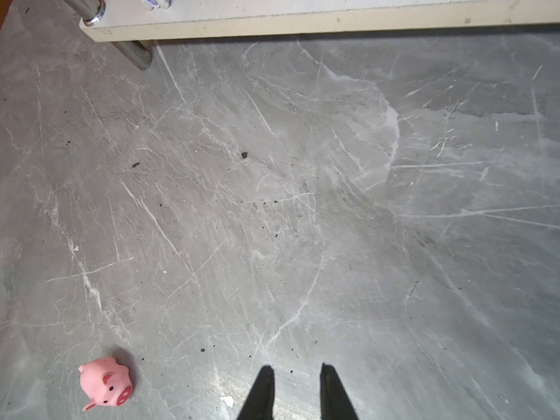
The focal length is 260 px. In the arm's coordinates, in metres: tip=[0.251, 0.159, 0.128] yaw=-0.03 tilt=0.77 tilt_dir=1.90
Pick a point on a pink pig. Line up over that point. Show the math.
Pink pig: at (104, 377)
Spot straight below the gripper: (342, 336)
Offset right in the image ≈ -0.205 m
Offset up in the image ≈ -0.035 m
Image right, in the arm's axes = (cos(yaw), sin(yaw)) = (cos(-0.03), sin(-0.03)) = (1.000, -0.030)
Image up, in the arm's axes = (-sin(yaw), cos(yaw)) = (0.030, 1.000)
Move = offset right · image right + offset up · image up = -0.205 · (1.000, -0.030) + (-0.035) · (0.030, 1.000) = (-0.206, -0.029) m
Goal = tip + move = (0.251, 0.159) + (-0.206, -0.029) = (0.045, 0.130) m
Distance to move = √((-0.206)² + (-0.029)²) = 0.208 m
Lined up before moving (within 0.02 m)? 0.208 ≥ 0.02, so no
